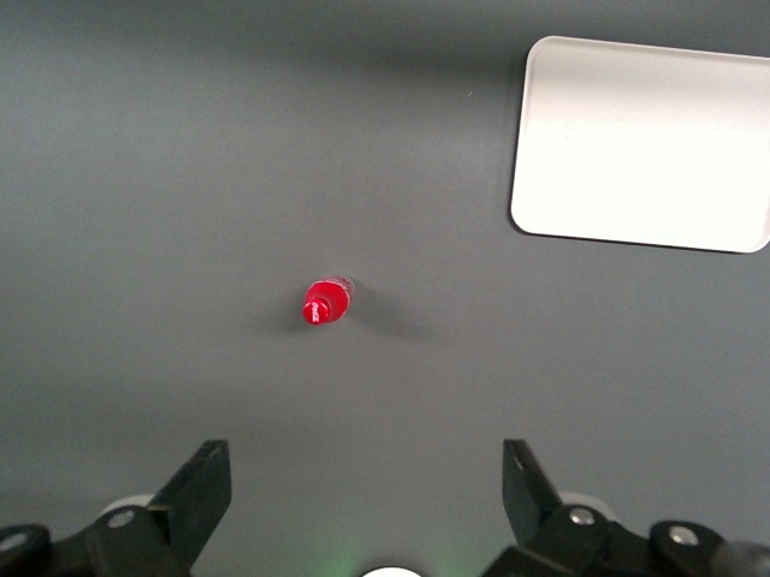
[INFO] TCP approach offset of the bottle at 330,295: 38.9 centimeters
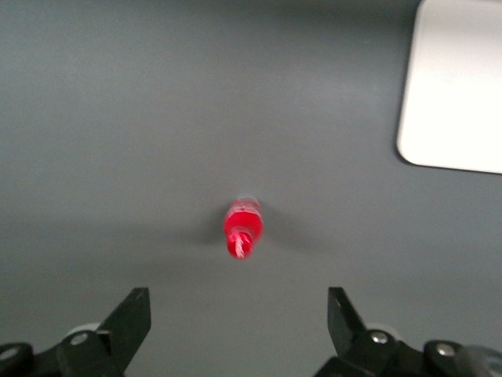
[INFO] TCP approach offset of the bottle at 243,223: 23.5 centimeters
